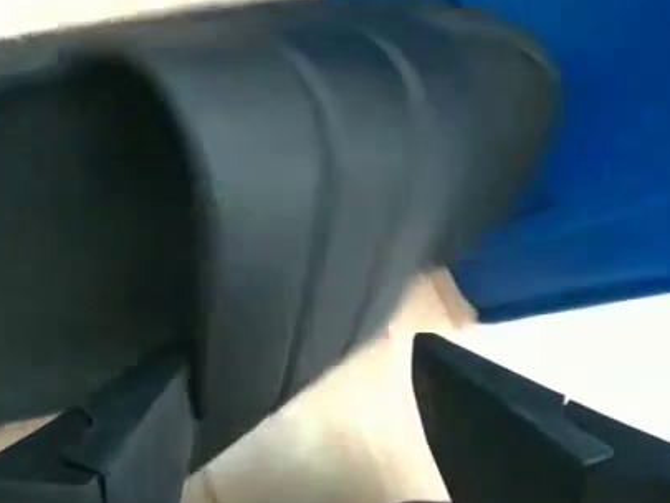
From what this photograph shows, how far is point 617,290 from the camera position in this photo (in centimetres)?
20.0

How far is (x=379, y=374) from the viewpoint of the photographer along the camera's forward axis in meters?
0.211

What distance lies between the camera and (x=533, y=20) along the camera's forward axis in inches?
7.12

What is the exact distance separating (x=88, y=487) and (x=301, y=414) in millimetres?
144

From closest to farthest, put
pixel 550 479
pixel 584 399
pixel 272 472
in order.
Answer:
pixel 550 479 < pixel 272 472 < pixel 584 399

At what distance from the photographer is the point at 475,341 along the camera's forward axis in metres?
0.242

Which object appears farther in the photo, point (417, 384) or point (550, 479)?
point (417, 384)

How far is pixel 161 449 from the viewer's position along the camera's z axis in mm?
73

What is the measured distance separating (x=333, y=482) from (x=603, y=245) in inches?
4.83

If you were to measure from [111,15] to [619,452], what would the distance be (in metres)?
0.207

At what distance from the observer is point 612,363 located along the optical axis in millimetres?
287

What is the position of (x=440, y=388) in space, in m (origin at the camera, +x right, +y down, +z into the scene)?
(0.018, 0.024, 0.096)

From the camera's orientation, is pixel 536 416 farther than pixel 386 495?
No

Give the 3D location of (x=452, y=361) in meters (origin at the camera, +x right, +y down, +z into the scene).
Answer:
(0.020, 0.019, 0.095)

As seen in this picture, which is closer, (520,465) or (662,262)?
(520,465)

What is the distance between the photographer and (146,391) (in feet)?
0.239

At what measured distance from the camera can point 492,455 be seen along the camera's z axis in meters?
0.081

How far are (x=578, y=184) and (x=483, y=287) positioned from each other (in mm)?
65

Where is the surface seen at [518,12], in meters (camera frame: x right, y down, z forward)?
(0.059, -0.077, 0.184)

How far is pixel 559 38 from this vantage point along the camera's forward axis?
177mm

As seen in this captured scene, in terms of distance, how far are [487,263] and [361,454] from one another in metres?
0.093

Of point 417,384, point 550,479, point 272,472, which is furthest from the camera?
point 272,472

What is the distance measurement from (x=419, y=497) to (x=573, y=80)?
6.01 inches
